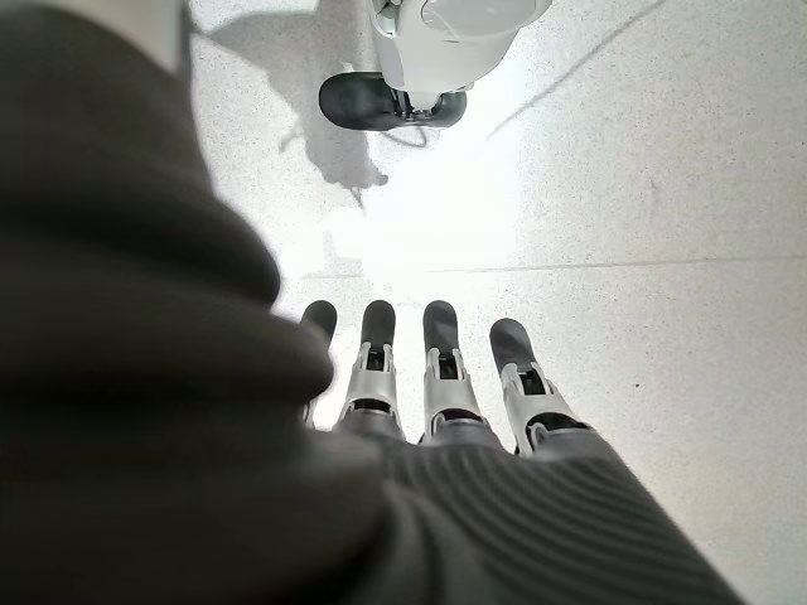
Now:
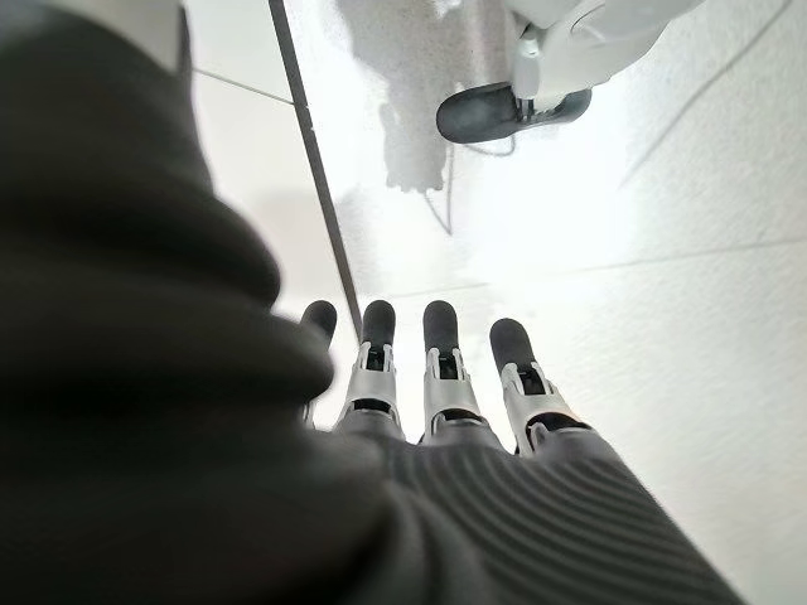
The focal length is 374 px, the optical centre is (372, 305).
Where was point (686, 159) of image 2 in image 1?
[534, 181]
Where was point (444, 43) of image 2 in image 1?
[334, 17]
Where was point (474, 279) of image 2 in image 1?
[346, 268]
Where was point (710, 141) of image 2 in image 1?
[555, 168]
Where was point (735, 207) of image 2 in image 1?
[567, 229]
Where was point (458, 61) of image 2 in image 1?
[346, 40]
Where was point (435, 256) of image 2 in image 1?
[309, 240]
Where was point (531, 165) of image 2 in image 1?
[406, 163]
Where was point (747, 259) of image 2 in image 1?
[571, 275]
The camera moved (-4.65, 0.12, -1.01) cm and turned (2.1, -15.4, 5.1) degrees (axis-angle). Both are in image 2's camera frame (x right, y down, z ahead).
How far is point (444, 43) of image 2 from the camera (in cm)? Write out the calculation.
In image 1: (334, 17)
Lens distortion: small
With the camera's turn undone = (334, 17) rotated by (-2.1, 15.4, -5.1) degrees = (410, 38)
Disparity in x = 410 - 444 = -34 px
Pixels from centre = 410 - 372 = 38 px
Depth = (focal length · move right - pixels from centre · move ahead) / disparity = (374 · (-4.65) - 38 · (-1.01)) / (-34) = (-1739.1 - (-38.38)) / (-34) = -1700.72 / (-34) = 50.0 cm
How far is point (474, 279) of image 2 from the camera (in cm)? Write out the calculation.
In image 1: (346, 268)
Lens distortion: small
With the camera's turn undone = (346, 268) rotated by (-2.1, 15.4, -5.1) degrees = (445, 279)
Disparity in x = 445 - 474 = -29 px
Pixels from centre = 445 - 372 = 73 px
Depth = (focal length · move right - pixels from centre · move ahead) / disparity = (374 · (-4.65) - 73 · (-1.01)) / (-29) = (-1739.1 - (-73.73)) / (-29) = -1665.37 / (-29) = 57.4 cm
